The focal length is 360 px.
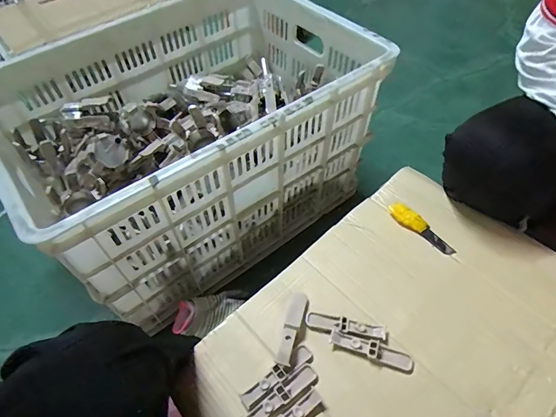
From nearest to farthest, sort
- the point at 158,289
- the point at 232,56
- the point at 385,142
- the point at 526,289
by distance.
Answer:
the point at 526,289, the point at 158,289, the point at 232,56, the point at 385,142

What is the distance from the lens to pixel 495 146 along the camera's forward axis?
0.57 meters

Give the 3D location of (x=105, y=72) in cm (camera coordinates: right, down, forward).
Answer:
(-38.4, -30.2, 79.5)

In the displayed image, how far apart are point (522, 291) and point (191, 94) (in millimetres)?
737

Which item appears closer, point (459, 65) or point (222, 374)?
point (222, 374)

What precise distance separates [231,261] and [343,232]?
328 mm

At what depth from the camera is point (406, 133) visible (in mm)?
1264

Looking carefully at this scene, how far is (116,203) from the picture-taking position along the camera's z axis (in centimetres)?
46.3

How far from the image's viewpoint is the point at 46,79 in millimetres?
701

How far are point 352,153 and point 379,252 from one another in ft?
1.10

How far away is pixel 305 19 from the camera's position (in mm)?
865

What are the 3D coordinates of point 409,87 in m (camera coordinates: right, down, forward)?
(0.514, -0.477, 1.446)

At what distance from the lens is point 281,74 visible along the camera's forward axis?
0.96 metres

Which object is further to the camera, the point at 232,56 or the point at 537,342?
the point at 232,56

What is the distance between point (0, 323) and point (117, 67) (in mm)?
649

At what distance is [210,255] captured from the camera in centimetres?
72.7

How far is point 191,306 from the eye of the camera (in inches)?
28.40

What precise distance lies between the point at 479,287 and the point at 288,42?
71.3cm

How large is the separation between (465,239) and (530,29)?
32.4cm

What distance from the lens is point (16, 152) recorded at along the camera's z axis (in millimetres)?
674

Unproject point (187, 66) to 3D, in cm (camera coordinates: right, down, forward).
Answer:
(-23.2, -36.3, 91.8)

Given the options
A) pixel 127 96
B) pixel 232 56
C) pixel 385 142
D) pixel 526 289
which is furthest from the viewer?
pixel 385 142

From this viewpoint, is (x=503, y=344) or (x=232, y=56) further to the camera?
(x=232, y=56)
